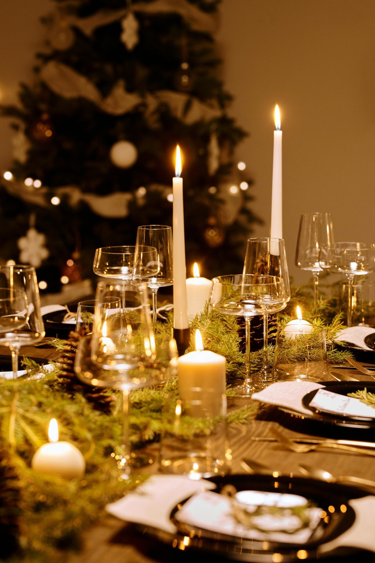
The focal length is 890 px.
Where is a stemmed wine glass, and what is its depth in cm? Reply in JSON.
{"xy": [125, 356], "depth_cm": 102.6}
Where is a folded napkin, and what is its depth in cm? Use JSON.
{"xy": [157, 500], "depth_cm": 89.7}
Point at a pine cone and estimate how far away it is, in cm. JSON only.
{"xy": [74, 381], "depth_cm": 113.4}
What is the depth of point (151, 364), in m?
1.005
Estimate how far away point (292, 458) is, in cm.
103.1
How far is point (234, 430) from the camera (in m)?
1.108
